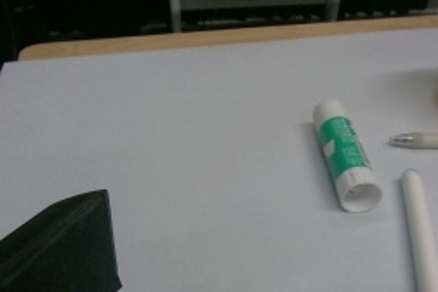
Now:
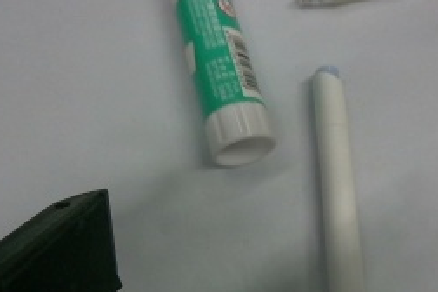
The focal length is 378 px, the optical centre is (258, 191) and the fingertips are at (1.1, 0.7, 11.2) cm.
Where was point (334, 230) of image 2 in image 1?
[421, 253]
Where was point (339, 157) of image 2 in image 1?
[423, 213]
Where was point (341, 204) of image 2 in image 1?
[424, 237]
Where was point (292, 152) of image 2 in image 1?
[389, 212]
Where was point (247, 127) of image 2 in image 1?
[368, 179]
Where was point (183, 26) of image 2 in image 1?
[323, 137]
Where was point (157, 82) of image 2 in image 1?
[300, 165]
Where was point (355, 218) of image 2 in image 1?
[435, 249]
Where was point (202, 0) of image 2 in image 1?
[341, 122]
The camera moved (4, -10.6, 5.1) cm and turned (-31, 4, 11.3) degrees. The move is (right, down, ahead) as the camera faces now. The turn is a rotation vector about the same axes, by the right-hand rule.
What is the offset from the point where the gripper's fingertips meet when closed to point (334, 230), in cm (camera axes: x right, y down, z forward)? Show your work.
Match in image 1: (421, 253)
Lens distortion: small
With the camera's turn undone = (421, 253) rotated by (31, -4, -11.3) degrees = (391, 9)
Parallax in y = 9 − 230 = -221 px
Pixels from centre = 9 − 191 = -182 px
Depth = (focal length × move down − pixels from centre × move ahead) ÷ parallax = (378 × (-10.6) − (-182) × 5.1) ÷ (-221) = (-4006.8 − (-928.2)) ÷ (-221) = -3078.6 ÷ (-221) = 13.9 cm
Right of the camera = (x − centre x) × depth ÷ focal length = (334 − 258) × 13.9 ÷ 378 = 2.8 cm
Down from the camera = (y − centre y) × depth ÷ focal length = (230 − 191) × 13.9 ÷ 378 = 1.4 cm
Offset = (right, down, depth) − fingertips = (2.8, 1.4, 13.9) − (1.1, 0.7, 11.2) = (1.7, 0.7, 2.7) cm
If I closed now, would that point be between the fingertips? no
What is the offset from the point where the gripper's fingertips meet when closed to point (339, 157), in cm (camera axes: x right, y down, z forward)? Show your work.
Match in image 1: (423, 213)
Lens distortion: small
With the camera's turn undone = (423, 213) rotated by (31, -4, -11.3) degrees = (393, -40)
Parallax in y = -40 − 157 = -197 px
Pixels from centre = -40 − 191 = -231 px
Depth = (focal length × move down − pixels from centre × move ahead) ÷ parallax = (378 × (-10.6) − (-231) × 5.1) ÷ (-197) = (-4006.8 − (-1178.1)) ÷ (-197) = -2828.7 ÷ (-197) = 14.4 cm
Right of the camera = (x − centre x) × depth ÷ focal length = (339 − 258) × 14.4 ÷ 378 = 3.1 cm
Down from the camera = (y − centre y) × depth ÷ focal length = (157 − 191) × 14.4 ÷ 378 = -1.3 cm
Offset = (right, down, depth) − fingertips = (3.1, -1.3, 14.4) − (1.1, 0.7, 11.2) = (2.0, -2.0, 3.2) cm
If I closed now, would that point be between the fingertips? no
